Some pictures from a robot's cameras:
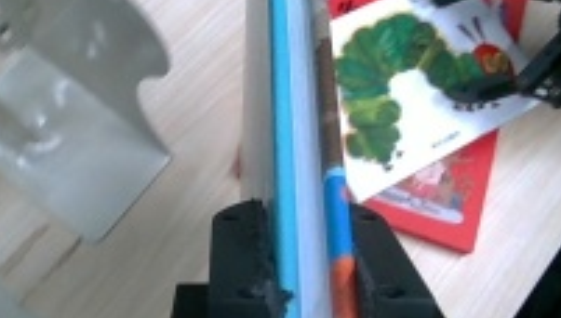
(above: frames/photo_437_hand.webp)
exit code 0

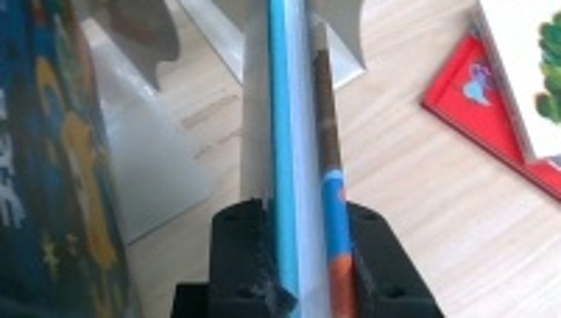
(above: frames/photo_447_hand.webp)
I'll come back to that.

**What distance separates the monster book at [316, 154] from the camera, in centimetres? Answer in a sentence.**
The monster book at [316, 154] has a depth from the camera of 9.2 centimeters.

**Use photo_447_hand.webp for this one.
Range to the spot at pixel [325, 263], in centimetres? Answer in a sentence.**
The range from the camera to the spot at pixel [325, 263] is 8.2 centimeters.

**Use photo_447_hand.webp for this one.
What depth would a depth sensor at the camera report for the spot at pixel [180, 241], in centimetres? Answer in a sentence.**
The depth at the spot at pixel [180, 241] is 39.4 centimeters.

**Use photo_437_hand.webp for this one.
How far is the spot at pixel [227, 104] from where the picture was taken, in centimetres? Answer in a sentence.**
Looking through the camera, the spot at pixel [227, 104] is about 44.8 centimeters away.

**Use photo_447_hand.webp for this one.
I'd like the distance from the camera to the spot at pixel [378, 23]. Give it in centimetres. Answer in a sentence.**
The estimated depth of the spot at pixel [378, 23] from the camera is 47.7 centimeters.

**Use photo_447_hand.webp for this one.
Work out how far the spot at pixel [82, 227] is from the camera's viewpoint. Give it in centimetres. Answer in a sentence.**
Seen from the camera, the spot at pixel [82, 227] lies at a depth of 24.6 centimeters.

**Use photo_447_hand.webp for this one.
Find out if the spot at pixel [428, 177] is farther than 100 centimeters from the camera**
no

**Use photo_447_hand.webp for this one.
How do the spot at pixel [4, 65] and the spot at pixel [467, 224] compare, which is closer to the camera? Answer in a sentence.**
Comparing the spot at pixel [4, 65] with the spot at pixel [467, 224], the nearer to the camera is the spot at pixel [4, 65].

